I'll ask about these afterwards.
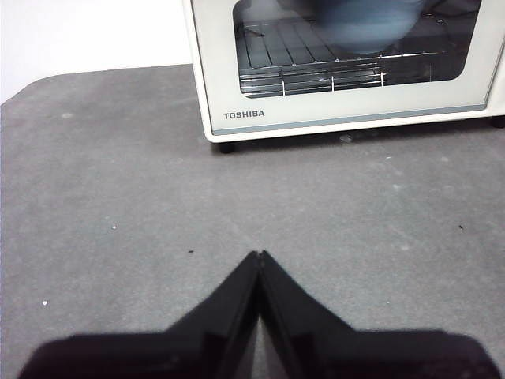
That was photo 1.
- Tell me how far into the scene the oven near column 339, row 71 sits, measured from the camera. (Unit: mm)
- The camera sees the oven near column 339, row 71 at a depth of 351 millimeters.
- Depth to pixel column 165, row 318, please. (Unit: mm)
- Relative to the camera, pixel column 165, row 318 sits at a depth of 240 millimeters.
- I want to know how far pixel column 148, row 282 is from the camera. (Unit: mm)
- Looking through the camera, pixel column 148, row 282 is about 265 millimeters away.
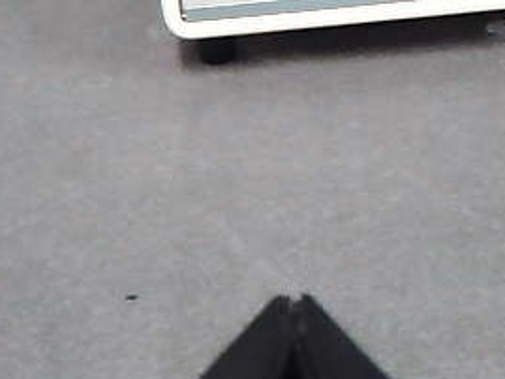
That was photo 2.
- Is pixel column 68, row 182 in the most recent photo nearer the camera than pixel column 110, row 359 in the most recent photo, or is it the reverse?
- Measured from the camera, the closer of pixel column 68, row 182 in the most recent photo and pixel column 110, row 359 in the most recent photo is pixel column 110, row 359 in the most recent photo.
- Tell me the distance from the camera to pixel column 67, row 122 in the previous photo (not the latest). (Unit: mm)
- The depth at pixel column 67, row 122 in the previous photo (not the latest) is 509 millimeters.
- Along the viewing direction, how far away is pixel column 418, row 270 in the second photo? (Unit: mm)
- The z-distance from the camera to pixel column 418, row 270 in the second photo is 289 millimeters.
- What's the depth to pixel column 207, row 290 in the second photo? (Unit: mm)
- Pixel column 207, row 290 in the second photo lies at roughly 292 millimeters from the camera.
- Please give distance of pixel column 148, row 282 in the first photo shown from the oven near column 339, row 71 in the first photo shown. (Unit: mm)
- Going straight from pixel column 148, row 282 in the first photo shown to the oven near column 339, row 71 in the first photo shown covers 260 millimeters.
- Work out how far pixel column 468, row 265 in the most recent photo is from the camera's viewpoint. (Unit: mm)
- The depth of pixel column 468, row 265 in the most recent photo is 289 millimeters.
